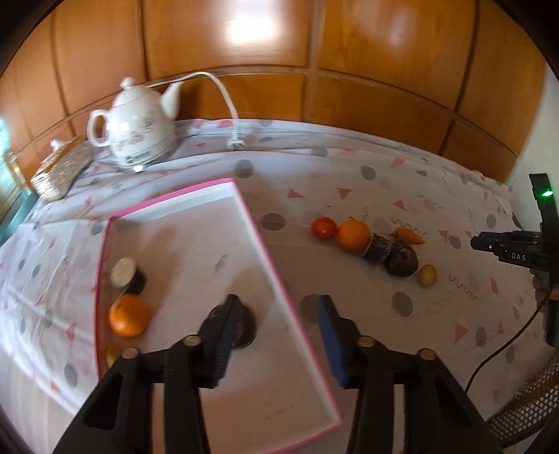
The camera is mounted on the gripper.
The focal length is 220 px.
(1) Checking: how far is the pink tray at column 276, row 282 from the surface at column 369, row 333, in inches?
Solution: About 4.2 in.
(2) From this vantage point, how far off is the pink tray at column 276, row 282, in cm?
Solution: It's 18.2 cm away.
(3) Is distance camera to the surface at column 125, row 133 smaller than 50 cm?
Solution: yes
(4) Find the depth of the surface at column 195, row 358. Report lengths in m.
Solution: That's 0.067 m.
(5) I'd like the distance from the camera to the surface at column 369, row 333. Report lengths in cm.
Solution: The depth is 18.4 cm.
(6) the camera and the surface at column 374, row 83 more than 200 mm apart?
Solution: yes
